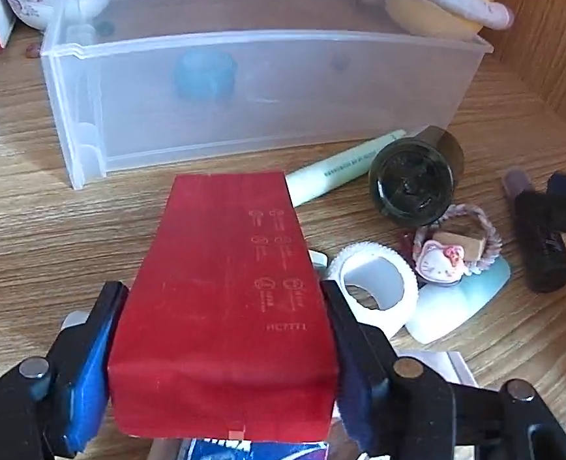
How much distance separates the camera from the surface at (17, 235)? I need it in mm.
158

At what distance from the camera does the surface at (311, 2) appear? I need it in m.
0.310

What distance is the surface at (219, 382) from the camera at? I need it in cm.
8.5

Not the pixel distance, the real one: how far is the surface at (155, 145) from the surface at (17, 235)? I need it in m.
0.082

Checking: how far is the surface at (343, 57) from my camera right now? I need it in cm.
18.3

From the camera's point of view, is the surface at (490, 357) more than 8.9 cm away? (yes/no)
yes

